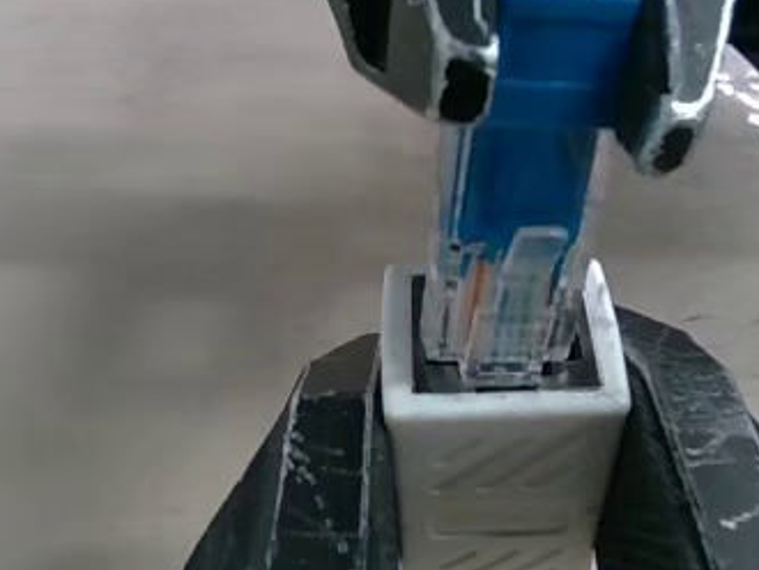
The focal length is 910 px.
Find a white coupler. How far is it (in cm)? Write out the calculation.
Location: (504, 465)
Edge pixels: (391, 436), (621, 426)
Size in the image = sqrt((621 - 391)^2 + (436 - 426)^2) = 230 px
Actual size: about 1.9 cm
Depth = focal length * actual size / size in the image = 910 * 1.9 / 230 = 7.5 cm
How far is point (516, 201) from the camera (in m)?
0.069
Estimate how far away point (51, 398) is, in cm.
14.0
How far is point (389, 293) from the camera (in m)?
0.085
